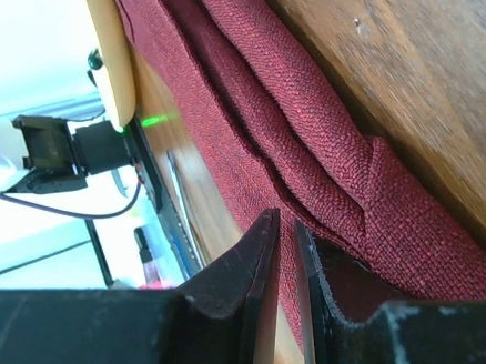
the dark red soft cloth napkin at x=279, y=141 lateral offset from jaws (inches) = 0.1 to the left
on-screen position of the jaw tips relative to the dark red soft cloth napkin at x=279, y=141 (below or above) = below
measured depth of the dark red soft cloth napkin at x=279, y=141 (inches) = 5.0
